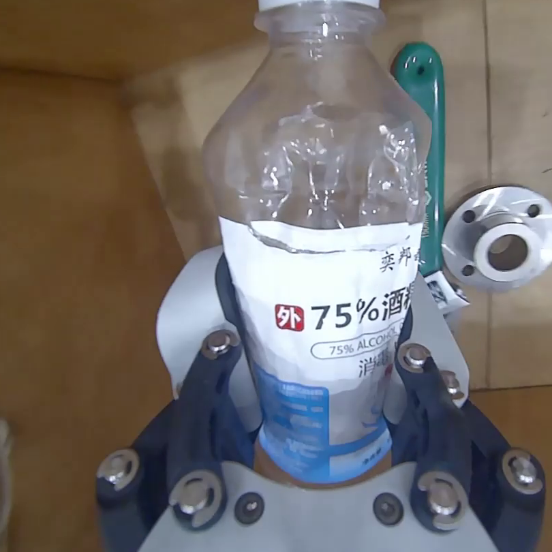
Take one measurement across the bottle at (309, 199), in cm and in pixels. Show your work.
Actual span ≈ 5.4 cm
Endpoints: (214, 199), (422, 199)
Span in pixels = 422 - 214 = 208 px
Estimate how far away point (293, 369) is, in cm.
9.3
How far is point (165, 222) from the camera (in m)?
0.198
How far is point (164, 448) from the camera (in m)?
0.074
